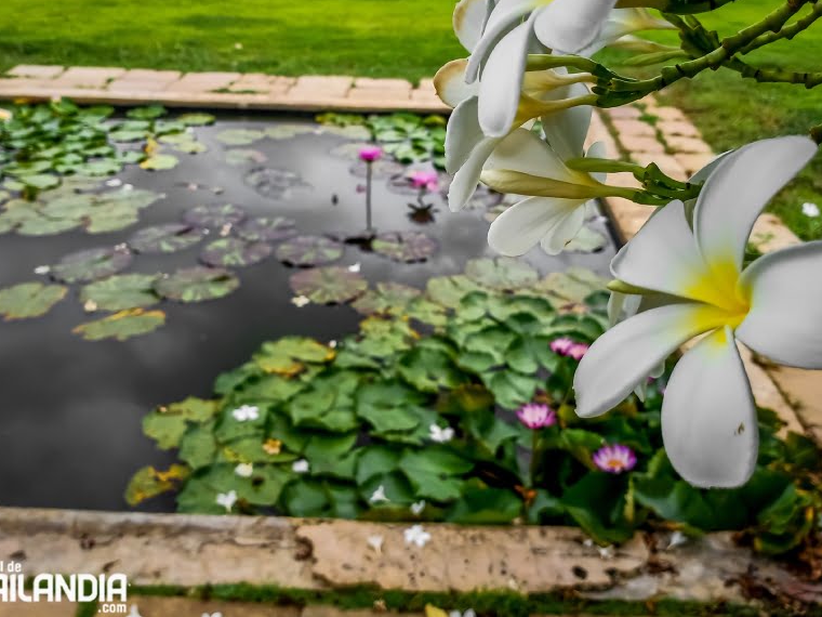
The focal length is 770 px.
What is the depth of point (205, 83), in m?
3.713
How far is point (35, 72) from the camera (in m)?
3.820
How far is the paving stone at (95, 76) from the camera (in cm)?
376.3
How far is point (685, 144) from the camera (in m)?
3.033
